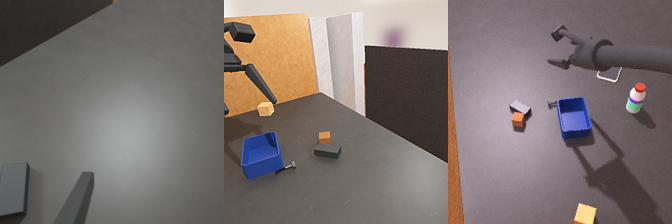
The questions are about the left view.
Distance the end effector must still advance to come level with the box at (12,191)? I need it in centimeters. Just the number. 10.6
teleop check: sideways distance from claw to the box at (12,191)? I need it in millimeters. 173 to the left
